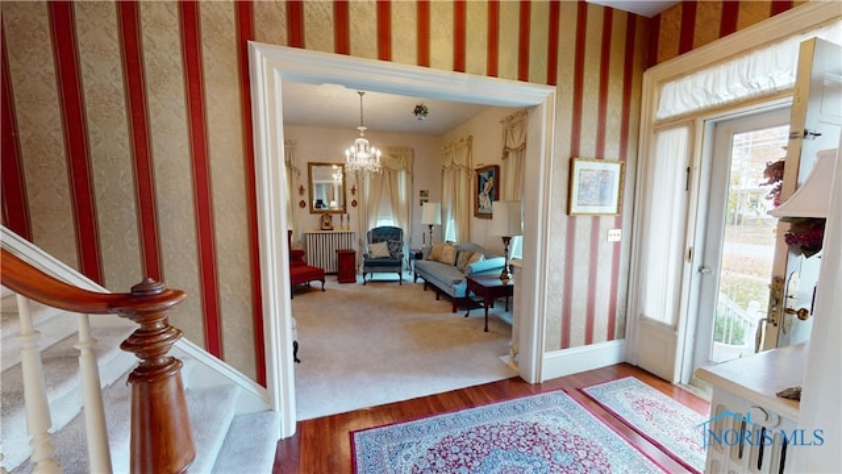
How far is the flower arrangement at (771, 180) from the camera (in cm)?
150.4
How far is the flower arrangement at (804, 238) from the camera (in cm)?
129.3
